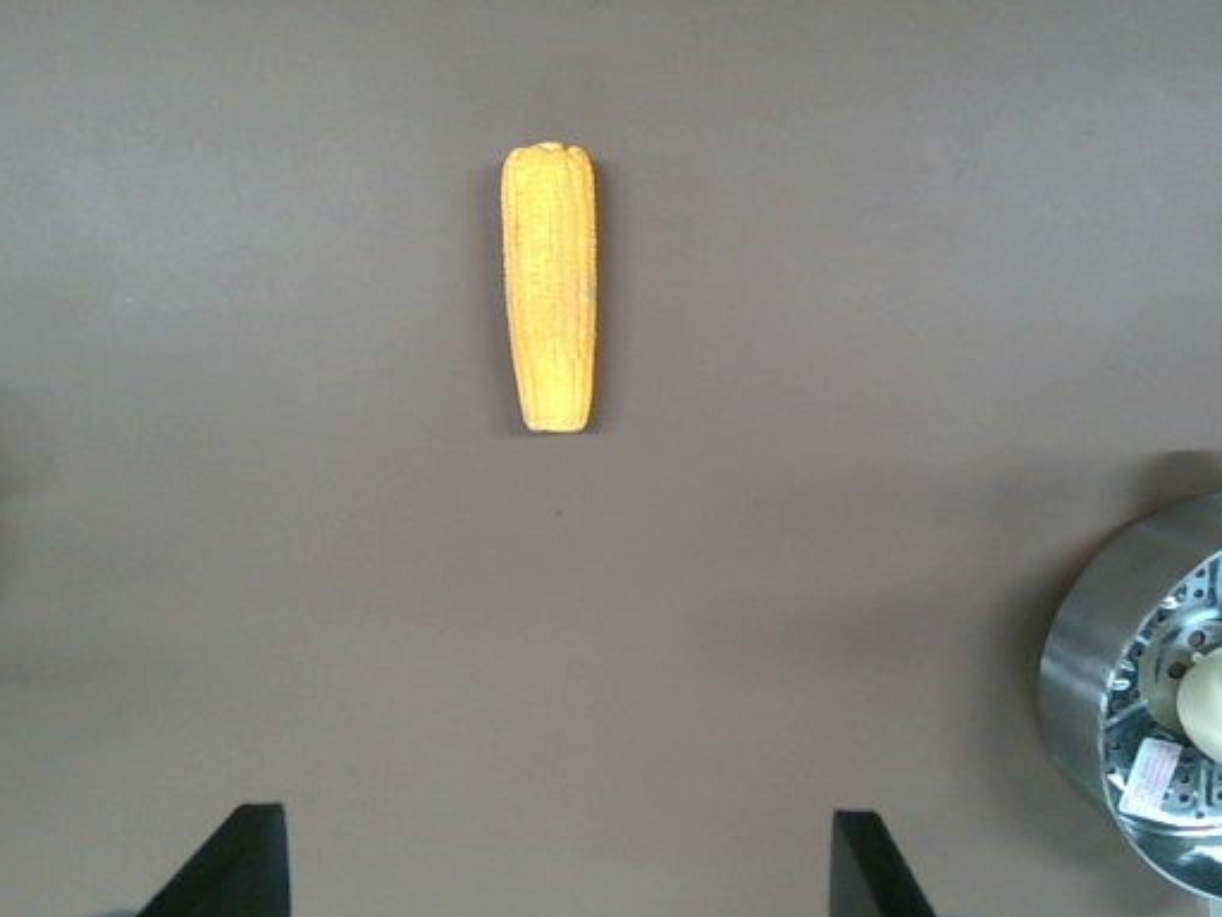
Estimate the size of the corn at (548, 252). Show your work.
Real size ≈ 15.3 cm
Edges: (548, 142), (548, 431)
Size in the image = 431 - 142 = 289 px
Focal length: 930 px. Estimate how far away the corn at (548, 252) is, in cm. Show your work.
Distance = focal length × real size / size in the image = 930 × 15.3 / 289 = 49.2 cm
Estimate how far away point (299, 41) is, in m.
0.50
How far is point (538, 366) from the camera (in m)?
0.50
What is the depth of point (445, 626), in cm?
57.1
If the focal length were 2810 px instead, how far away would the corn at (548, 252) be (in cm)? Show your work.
Distance = focal length × real size / size in the image = 2810 × 15.3 / 289 = 148.8 cm
